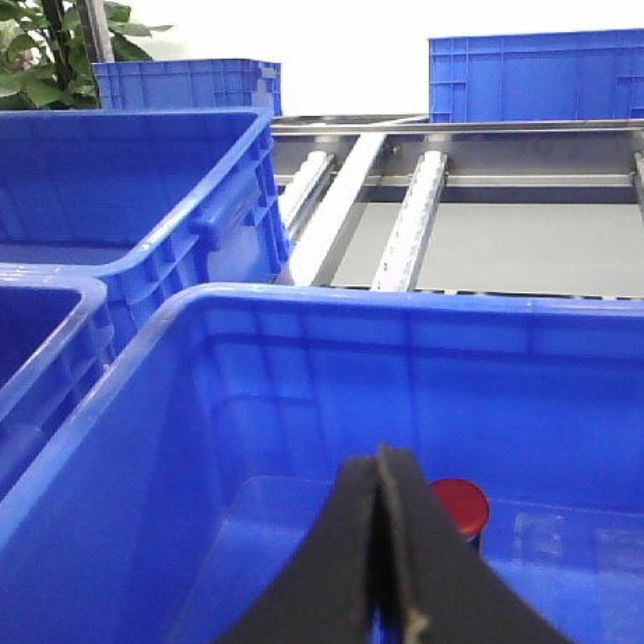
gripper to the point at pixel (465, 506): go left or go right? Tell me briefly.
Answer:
I'm going with right.
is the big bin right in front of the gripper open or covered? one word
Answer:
open
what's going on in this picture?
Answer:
a dark gripper is reaching over a blue plastic bin with a round red-topped object in it, with more blue bins, a metal frame and some green leaves behind.
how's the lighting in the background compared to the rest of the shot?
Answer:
the background wall is very bright and looks washed out.
